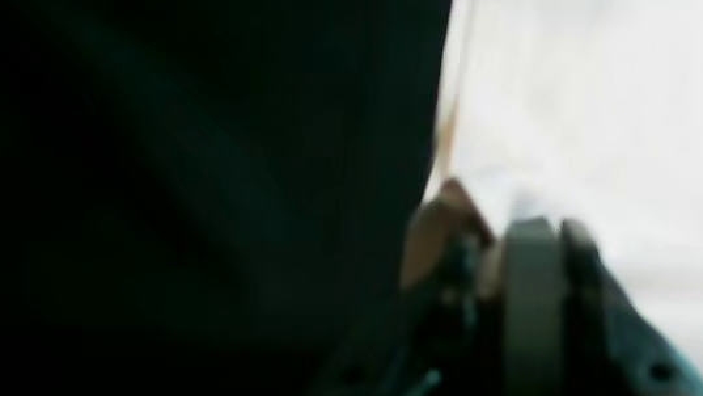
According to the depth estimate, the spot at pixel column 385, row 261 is 24.7 cm from the camera.
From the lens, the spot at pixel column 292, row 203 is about 26.9 cm away.
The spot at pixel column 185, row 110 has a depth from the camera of 30.5 cm.
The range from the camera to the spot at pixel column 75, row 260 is 26.6 cm.
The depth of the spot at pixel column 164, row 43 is 33.3 cm.
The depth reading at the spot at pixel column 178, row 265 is 25.8 cm.
